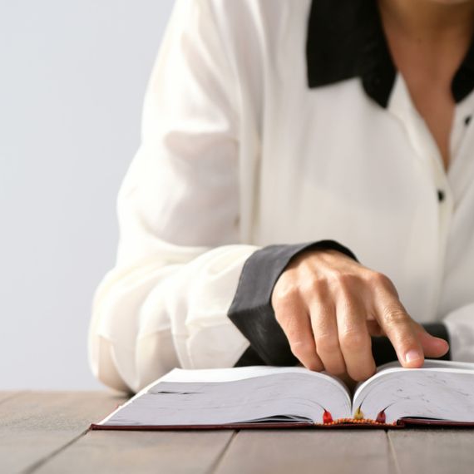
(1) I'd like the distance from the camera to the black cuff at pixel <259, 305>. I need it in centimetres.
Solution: about 102.4 centimetres
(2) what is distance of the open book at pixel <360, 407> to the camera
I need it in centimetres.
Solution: about 90.5 centimetres
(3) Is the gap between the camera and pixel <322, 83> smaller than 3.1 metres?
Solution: yes
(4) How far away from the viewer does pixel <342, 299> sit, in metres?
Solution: about 0.985 metres
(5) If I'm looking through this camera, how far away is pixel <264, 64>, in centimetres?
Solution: about 130.8 centimetres
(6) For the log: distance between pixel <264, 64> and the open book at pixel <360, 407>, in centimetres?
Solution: about 48.1 centimetres
